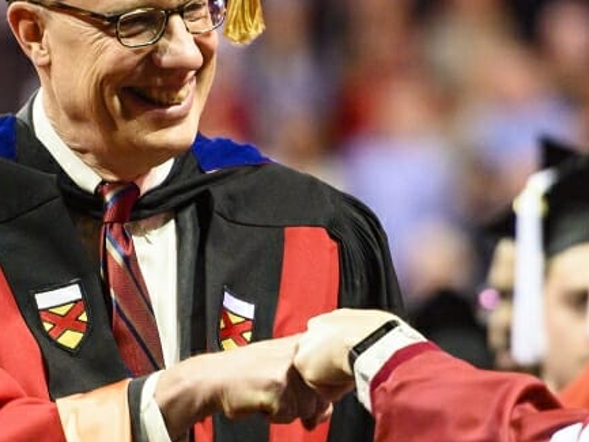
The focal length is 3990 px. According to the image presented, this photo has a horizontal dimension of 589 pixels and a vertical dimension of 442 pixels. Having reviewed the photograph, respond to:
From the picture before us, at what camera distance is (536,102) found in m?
21.1

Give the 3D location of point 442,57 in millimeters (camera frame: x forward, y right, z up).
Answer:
(21695, 807, 889)

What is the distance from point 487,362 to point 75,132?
6538 mm

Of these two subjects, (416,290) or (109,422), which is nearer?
(109,422)

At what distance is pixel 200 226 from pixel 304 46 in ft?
48.0

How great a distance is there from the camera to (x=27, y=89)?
2103 centimetres

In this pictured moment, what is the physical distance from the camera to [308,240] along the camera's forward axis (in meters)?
6.91

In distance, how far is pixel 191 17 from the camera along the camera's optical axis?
6693 millimetres

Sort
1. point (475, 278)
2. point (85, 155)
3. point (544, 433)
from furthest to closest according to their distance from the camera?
point (475, 278)
point (85, 155)
point (544, 433)

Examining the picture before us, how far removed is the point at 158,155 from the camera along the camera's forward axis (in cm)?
671

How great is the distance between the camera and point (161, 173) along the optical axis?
272 inches

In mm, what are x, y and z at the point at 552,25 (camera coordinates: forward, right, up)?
(21775, 1413, 1071)

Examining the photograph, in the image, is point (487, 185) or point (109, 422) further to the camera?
point (487, 185)

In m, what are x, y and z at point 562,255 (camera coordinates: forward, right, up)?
(11.36, 0.76, -0.10)

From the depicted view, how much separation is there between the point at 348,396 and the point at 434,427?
1094mm

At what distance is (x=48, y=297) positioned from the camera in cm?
643

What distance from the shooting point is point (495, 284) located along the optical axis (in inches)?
496

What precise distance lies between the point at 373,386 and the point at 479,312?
7.86m

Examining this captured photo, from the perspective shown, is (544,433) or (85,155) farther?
(85,155)

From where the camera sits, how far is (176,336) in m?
6.60

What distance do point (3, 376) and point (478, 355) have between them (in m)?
7.30

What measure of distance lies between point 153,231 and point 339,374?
0.83m

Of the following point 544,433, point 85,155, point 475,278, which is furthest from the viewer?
point 475,278
